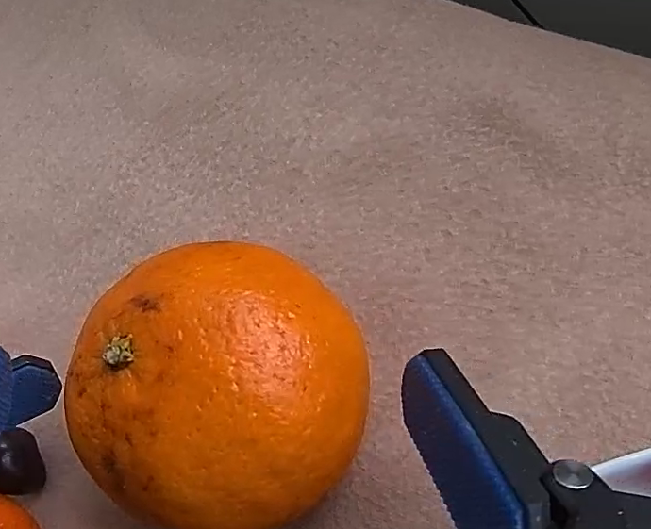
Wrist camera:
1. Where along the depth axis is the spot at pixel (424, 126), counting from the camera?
Looking through the camera, the spot at pixel (424, 126) is about 17.1 centimetres away.
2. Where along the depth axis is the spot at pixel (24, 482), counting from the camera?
Looking through the camera, the spot at pixel (24, 482) is about 16.3 centimetres away.
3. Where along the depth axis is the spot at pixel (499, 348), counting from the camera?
Looking through the camera, the spot at pixel (499, 348) is about 14.7 centimetres away.
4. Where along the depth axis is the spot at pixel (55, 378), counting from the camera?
Looking through the camera, the spot at pixel (55, 378) is about 14.8 centimetres away.
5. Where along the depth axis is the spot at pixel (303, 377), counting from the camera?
Looking through the camera, the spot at pixel (303, 377) is about 11.3 centimetres away.
